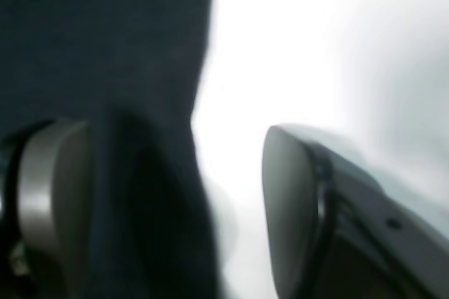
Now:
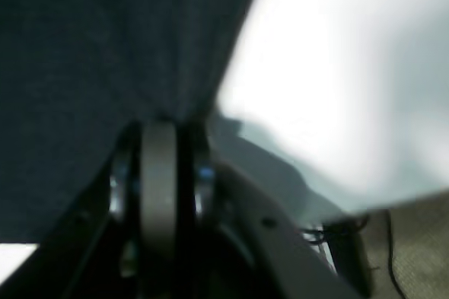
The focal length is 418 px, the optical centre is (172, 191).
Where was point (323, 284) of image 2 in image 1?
on the gripper
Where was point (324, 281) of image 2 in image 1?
on the gripper
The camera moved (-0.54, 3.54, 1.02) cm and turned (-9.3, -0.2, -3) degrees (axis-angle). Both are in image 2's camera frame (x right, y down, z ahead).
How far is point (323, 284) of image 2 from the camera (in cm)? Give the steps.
In image 1: it moves with the camera, so can't triangulate
Estimated depth ≈ 6.7 cm
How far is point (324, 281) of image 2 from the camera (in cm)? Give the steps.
In image 1: it moves with the camera, so can't triangulate
Estimated depth ≈ 6.8 cm
